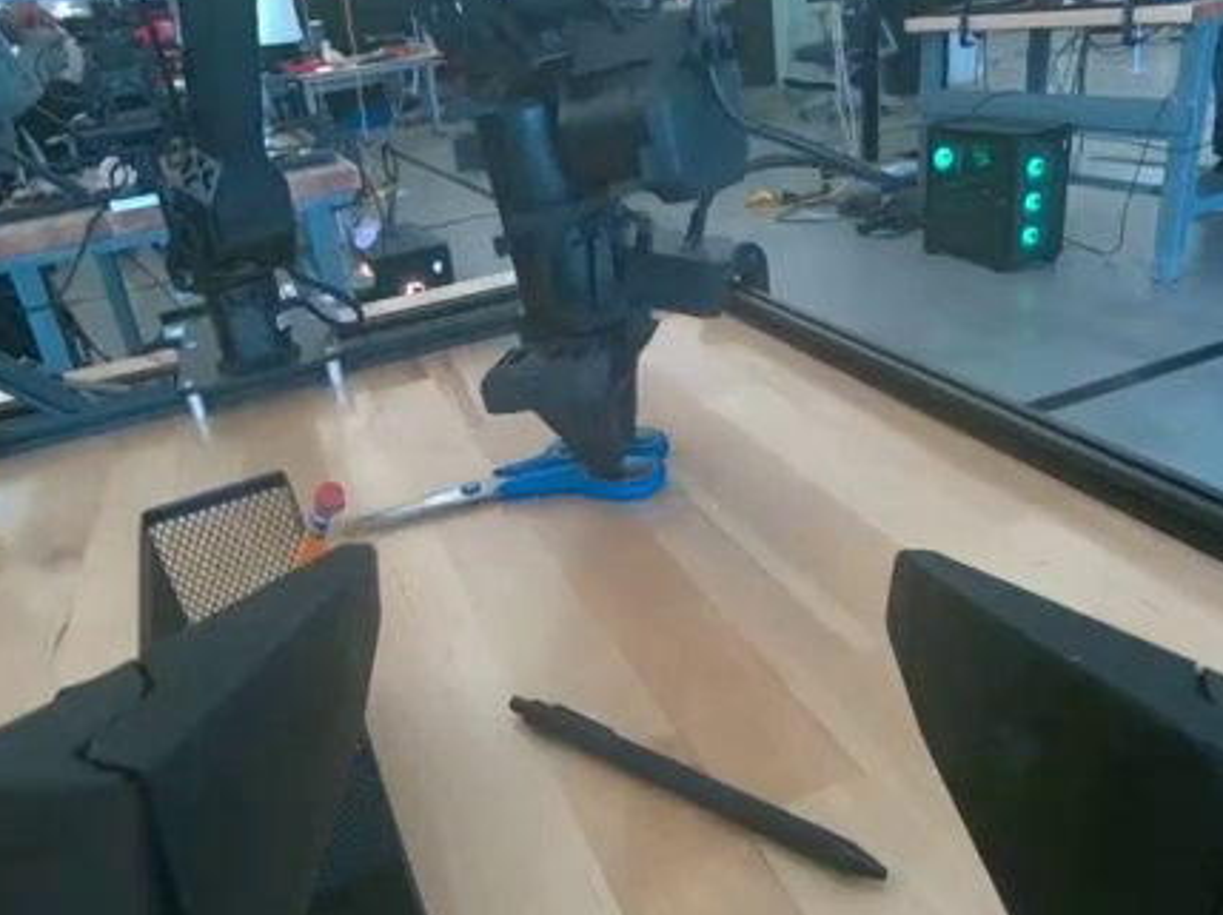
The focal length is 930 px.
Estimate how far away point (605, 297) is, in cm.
46.8
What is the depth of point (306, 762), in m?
0.081
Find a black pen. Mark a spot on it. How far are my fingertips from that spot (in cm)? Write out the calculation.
Where the fingertips would meet: pixel (653, 601), depth ≈ 10.9 cm
Black pen: pixel (551, 719), depth ≈ 34.9 cm
Ahead = object depth − fingertip depth = 34.9 − 10.9 = 24.0 cm
Right of the fingertips ≈ -1.5 cm
Down from the fingertips ≈ 8.6 cm
Straight-line distance = √(ahead² + right² + down²) = √(24.0² + (-1.5)² + 8.6²) = 25.5 cm
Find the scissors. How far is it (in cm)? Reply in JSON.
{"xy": [540, 477], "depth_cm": 52.2}
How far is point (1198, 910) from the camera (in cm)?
6.5
